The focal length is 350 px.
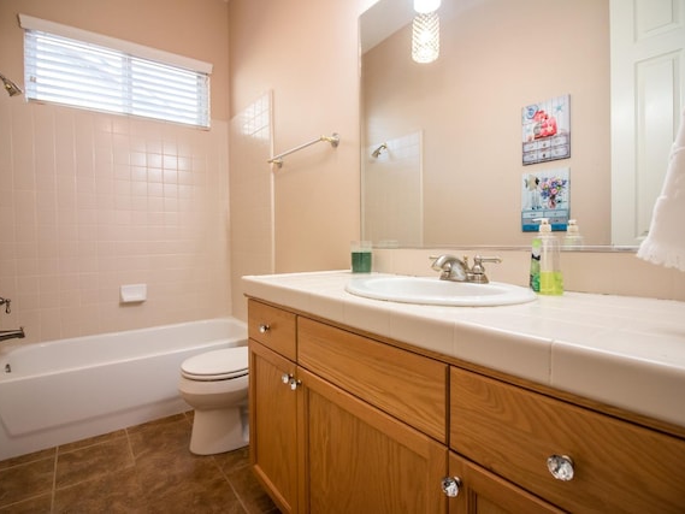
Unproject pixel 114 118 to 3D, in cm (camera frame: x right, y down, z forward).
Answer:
(-157, -96, 234)

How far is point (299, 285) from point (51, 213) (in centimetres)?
206

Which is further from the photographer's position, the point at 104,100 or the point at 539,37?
the point at 104,100

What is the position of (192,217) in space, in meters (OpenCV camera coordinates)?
(-1.18, -0.31, 2.66)

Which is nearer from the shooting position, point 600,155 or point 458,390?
point 458,390

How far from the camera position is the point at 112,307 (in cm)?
235

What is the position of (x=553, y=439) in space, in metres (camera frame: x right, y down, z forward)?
(0.28, 0.24, 0.47)

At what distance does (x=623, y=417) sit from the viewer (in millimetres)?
419

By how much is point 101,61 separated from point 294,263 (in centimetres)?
194

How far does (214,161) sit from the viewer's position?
2.75 metres

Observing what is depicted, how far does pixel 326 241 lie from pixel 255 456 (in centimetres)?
99

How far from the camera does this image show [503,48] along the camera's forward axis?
1113 millimetres

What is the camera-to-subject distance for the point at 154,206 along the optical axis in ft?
8.18

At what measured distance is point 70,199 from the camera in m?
2.21

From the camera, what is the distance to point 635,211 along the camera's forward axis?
860 mm

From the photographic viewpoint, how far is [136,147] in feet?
7.91

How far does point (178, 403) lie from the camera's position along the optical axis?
2.06 metres

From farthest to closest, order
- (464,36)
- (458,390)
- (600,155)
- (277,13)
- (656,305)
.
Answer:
(277,13), (464,36), (600,155), (656,305), (458,390)

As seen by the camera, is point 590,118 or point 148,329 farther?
point 148,329

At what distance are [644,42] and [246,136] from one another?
2233mm

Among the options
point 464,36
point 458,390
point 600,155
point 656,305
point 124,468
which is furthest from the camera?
point 124,468

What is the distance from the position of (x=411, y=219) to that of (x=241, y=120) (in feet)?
5.93

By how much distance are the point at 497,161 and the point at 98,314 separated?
256 cm
